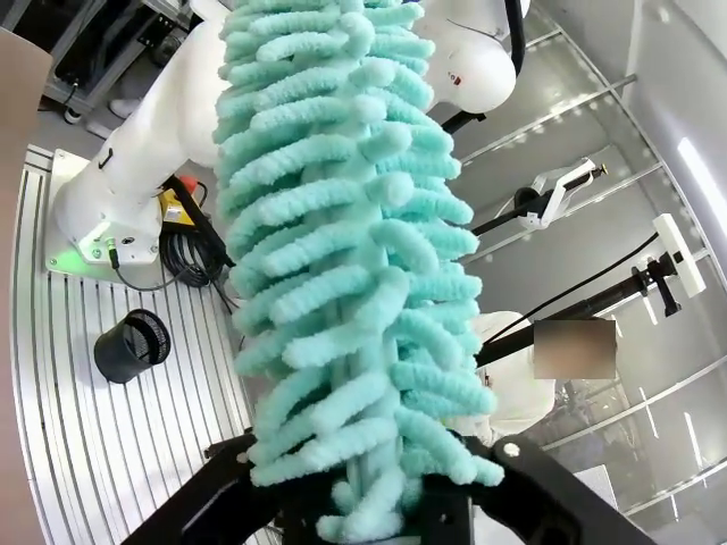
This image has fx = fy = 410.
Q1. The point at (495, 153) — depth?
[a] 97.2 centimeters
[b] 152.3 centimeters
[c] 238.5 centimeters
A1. c

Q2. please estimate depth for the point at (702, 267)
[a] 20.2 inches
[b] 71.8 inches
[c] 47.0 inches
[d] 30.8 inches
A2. b

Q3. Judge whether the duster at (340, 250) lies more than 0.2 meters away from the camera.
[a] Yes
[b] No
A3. b

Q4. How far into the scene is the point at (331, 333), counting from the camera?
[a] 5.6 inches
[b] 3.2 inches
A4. b

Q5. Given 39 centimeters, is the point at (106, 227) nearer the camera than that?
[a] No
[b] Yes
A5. a

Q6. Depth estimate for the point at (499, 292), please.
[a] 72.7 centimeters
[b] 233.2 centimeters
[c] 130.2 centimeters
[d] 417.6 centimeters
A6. b

